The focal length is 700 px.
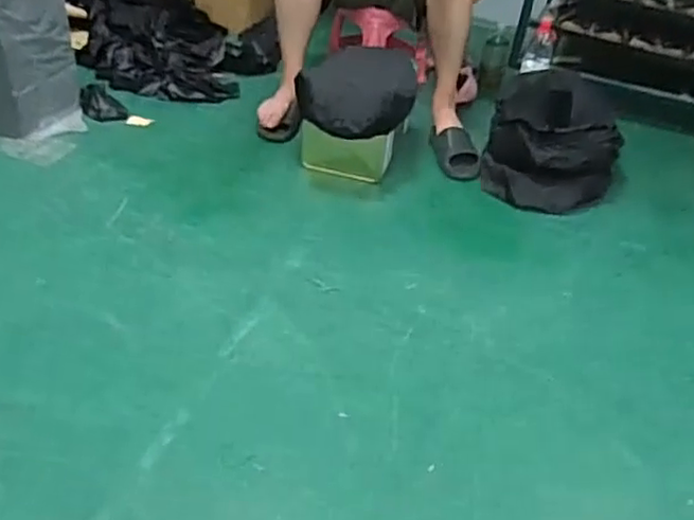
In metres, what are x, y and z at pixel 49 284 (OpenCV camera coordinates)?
(-0.615, 0.050, 1.464)

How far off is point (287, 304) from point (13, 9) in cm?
98.6

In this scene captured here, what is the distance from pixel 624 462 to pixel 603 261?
2.097 ft

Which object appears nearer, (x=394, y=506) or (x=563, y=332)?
(x=394, y=506)

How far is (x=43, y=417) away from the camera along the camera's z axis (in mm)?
1205

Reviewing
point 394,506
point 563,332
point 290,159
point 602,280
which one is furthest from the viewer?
point 290,159

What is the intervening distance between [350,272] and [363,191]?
0.341m

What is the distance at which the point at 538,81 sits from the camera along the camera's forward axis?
6.727 ft

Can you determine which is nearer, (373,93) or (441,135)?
(373,93)

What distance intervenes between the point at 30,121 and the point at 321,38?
0.981 metres

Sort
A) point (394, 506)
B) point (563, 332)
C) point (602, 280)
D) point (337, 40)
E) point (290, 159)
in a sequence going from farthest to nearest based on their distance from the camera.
point (337, 40) → point (290, 159) → point (602, 280) → point (563, 332) → point (394, 506)

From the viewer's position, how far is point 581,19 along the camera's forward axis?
7.793ft

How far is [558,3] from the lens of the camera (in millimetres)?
2439

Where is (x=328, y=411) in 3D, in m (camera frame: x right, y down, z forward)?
(-0.033, 0.276, 1.284)

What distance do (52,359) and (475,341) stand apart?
2.707 ft

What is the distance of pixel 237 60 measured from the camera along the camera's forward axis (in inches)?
90.54

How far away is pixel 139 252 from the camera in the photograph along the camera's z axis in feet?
5.123

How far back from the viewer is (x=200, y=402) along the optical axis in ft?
4.128

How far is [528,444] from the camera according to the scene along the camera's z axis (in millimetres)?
1248

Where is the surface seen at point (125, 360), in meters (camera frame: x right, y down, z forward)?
(-0.414, 0.188, 1.324)

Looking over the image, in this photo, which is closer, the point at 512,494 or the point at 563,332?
the point at 512,494

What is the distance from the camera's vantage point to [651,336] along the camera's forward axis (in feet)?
4.872

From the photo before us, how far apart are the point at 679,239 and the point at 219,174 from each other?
1.196 meters
